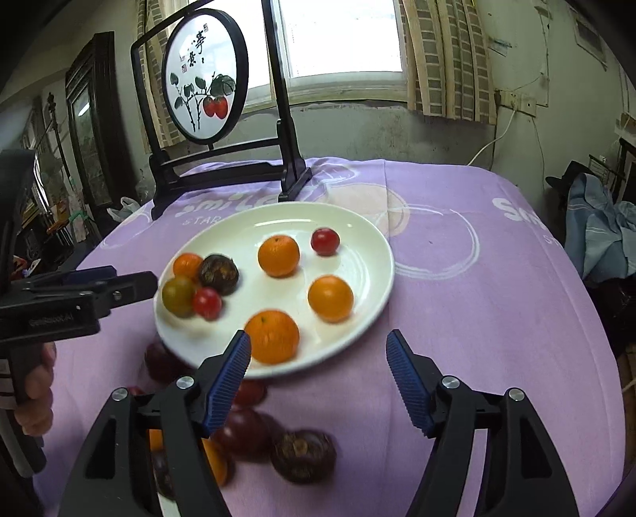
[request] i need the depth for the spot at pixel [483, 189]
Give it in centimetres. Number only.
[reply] 35.5
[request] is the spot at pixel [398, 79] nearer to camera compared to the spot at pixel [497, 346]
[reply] No
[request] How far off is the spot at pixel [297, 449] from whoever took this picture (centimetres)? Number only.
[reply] 12.3
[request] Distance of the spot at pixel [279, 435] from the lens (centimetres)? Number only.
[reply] 14.7
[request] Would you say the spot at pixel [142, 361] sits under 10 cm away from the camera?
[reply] No
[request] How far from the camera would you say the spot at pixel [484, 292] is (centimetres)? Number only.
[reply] 20.8
